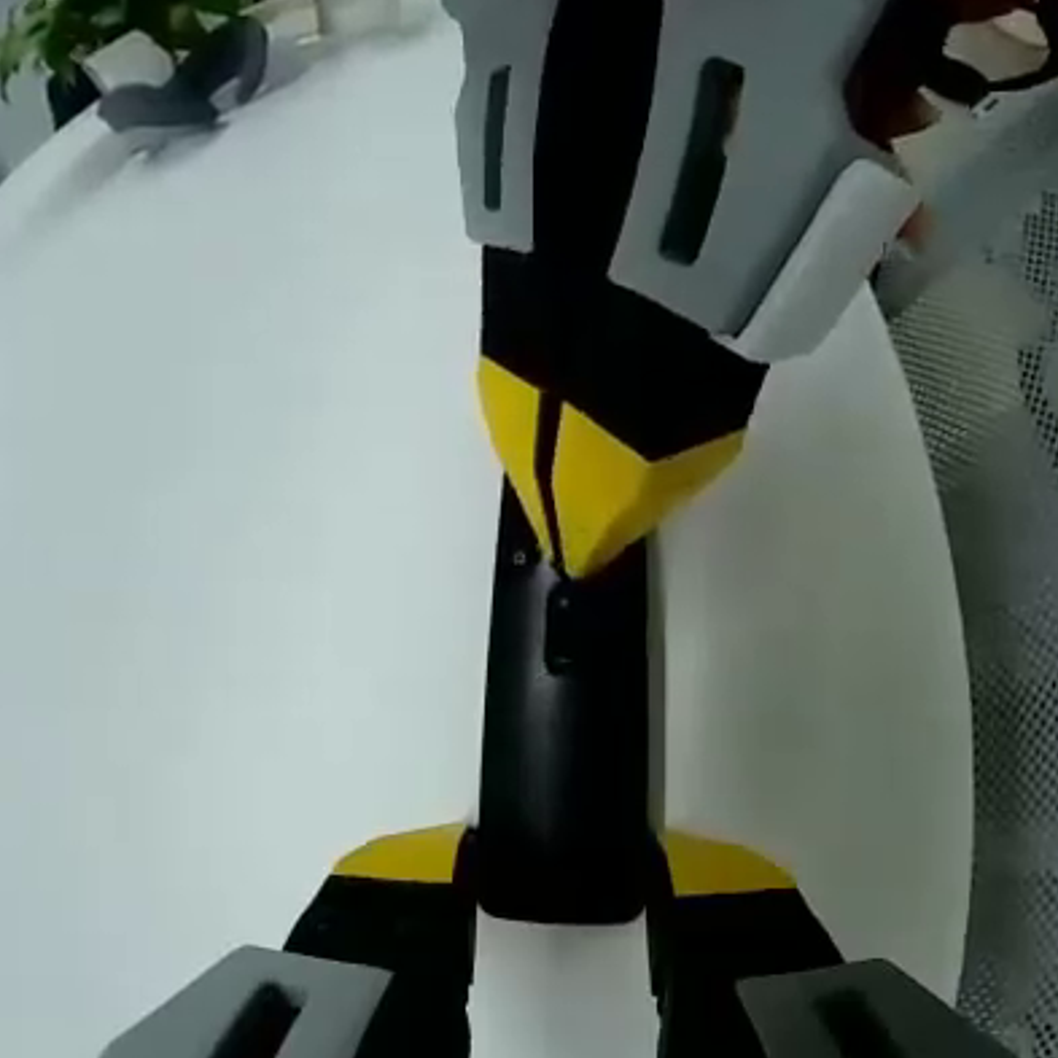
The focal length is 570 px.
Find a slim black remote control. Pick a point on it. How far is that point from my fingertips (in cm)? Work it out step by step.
Where the fingertips would meet: at (555, 765), depth ~ 12.4 cm
Slim black remote control: at (553, 717), depth ~ 12.6 cm
Forward = object depth - fingertip depth = 12.6 - 12.4 = 0.2 cm
Right of the fingertips ~ 0.0 cm
Down from the fingertips ~ -1.1 cm
Distance = sqrt(forward**2 + right**2 + down**2) = sqrt(0.2**2 + 0.0**2 + (-1.1)**2) = 1.1 cm
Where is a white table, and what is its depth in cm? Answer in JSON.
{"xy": [162, 609], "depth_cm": 14.7}
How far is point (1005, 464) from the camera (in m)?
0.167
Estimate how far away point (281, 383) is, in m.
0.183
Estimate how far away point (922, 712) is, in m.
0.136
